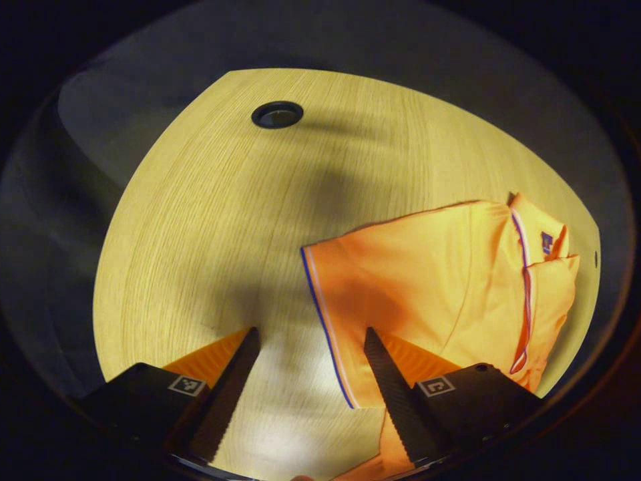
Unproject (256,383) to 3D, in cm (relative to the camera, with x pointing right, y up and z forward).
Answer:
(-5.5, -14.1, 14.1)

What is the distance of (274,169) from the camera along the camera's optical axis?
0.184 meters

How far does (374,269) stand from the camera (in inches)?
6.44

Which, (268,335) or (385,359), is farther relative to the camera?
(268,335)

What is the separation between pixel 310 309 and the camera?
0.517 feet

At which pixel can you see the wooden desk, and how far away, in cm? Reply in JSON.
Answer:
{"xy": [205, 234], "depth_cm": 16.8}

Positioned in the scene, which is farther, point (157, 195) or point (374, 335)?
point (157, 195)

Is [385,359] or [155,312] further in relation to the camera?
[155,312]

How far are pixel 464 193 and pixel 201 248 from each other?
258 millimetres

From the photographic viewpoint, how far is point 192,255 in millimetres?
163

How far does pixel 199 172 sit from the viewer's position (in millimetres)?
185

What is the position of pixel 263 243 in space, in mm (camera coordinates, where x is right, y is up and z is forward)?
(-46, -3, 166)

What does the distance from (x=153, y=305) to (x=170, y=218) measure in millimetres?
100

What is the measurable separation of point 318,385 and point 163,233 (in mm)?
214

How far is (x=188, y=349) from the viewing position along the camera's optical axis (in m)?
0.144

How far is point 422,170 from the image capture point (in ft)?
0.598

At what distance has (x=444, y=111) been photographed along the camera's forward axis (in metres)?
0.211

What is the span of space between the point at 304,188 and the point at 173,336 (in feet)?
0.655
